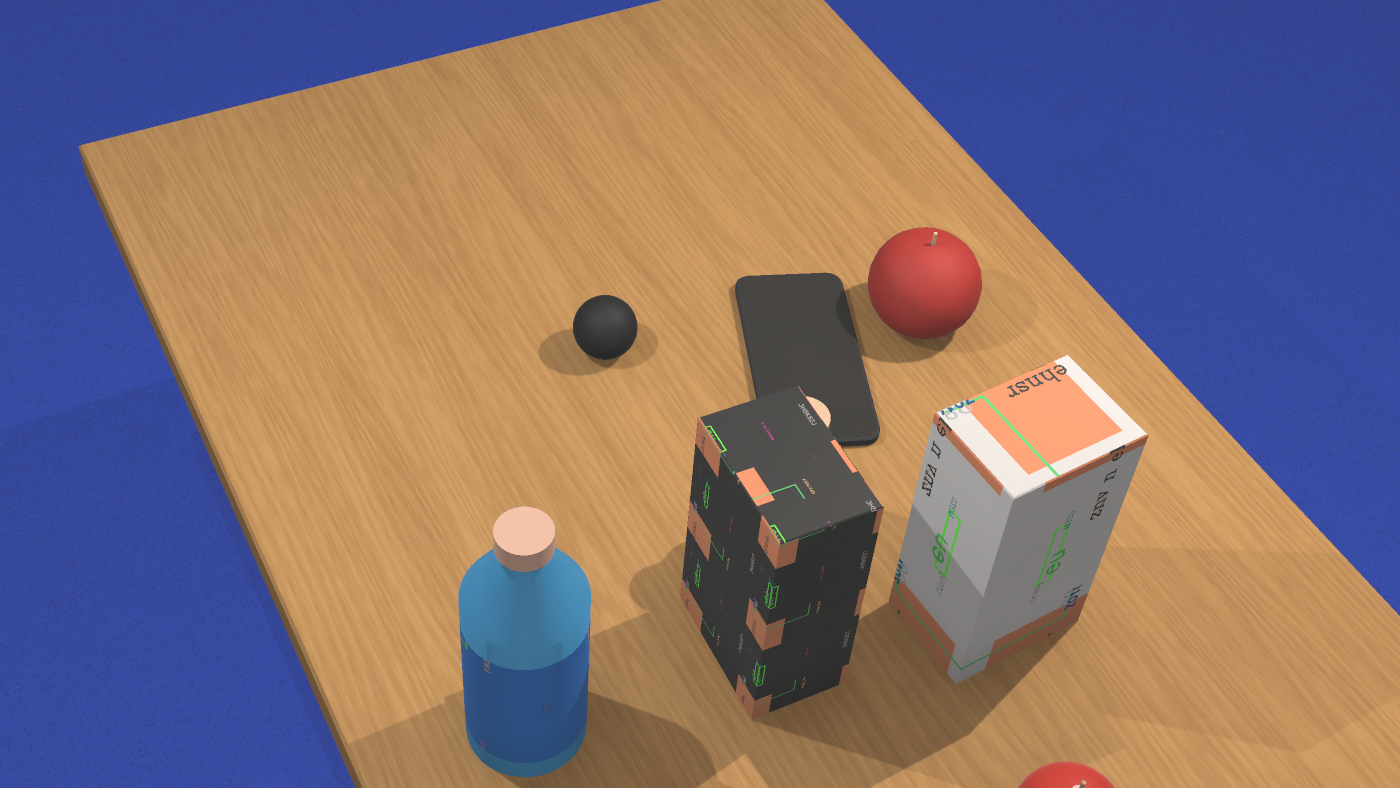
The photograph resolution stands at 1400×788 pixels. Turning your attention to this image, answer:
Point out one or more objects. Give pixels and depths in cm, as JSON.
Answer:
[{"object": "ball", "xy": [605, 327], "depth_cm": 114.1}, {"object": "bottle", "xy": [525, 648], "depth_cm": 86.7}]

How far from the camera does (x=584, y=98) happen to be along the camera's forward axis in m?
1.360

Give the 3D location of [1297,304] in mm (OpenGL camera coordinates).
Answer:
(881, 132, -2595)

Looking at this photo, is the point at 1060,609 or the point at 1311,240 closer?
the point at 1060,609

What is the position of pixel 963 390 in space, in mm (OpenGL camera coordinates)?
(176, 2, -1175)

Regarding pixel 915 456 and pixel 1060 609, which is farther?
pixel 915 456

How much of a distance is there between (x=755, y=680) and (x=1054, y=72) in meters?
2.174

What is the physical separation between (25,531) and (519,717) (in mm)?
1452

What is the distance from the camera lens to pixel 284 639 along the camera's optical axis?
2082 mm

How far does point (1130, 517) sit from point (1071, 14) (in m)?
2.122

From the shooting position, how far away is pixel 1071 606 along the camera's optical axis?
3.379ft

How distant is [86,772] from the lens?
1946 millimetres

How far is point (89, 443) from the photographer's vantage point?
2265mm

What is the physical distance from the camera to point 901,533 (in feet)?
3.570

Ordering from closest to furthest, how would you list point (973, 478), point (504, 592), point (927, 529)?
point (504, 592), point (973, 478), point (927, 529)

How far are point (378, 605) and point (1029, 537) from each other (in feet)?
1.236

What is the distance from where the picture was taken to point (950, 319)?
3.829 ft

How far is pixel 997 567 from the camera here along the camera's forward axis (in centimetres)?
93.6
